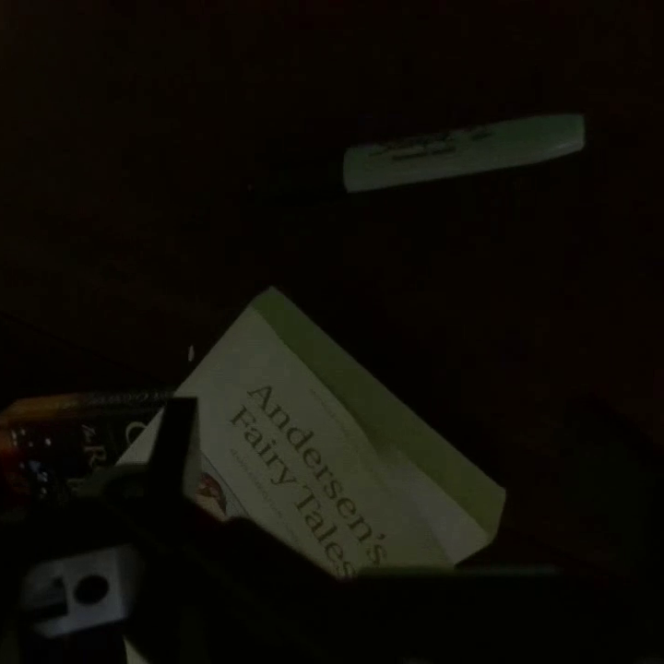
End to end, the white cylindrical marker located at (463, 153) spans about 132 mm.
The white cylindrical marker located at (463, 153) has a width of 18 mm.
